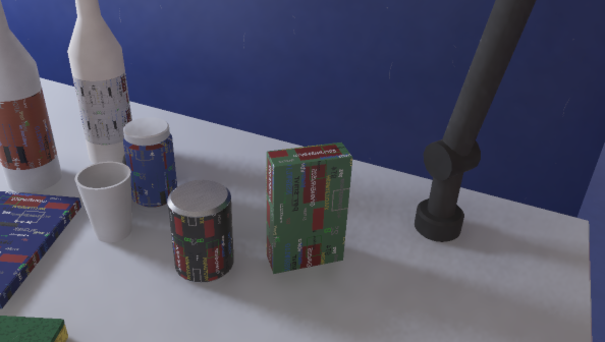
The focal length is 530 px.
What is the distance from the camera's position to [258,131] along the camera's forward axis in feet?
3.989

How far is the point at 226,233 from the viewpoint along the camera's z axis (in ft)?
2.145

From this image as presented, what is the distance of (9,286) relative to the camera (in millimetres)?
645

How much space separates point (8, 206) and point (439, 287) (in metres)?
0.600

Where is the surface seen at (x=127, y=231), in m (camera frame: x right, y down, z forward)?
(-0.237, 0.082, 0.744)

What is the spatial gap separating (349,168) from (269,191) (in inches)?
3.99

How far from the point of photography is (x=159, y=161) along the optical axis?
76.3 centimetres

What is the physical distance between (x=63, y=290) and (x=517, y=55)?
775mm

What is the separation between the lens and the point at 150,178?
0.771 metres

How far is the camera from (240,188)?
0.852 meters

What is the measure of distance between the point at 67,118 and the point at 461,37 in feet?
2.446

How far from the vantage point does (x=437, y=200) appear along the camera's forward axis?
28.83 inches

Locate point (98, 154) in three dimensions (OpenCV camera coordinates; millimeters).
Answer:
(-330, -28, 886)

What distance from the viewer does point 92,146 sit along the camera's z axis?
88.2 cm

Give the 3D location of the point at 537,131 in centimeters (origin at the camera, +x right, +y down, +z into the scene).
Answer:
(42.7, -7.1, 93.9)

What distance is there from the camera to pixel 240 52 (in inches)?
44.57
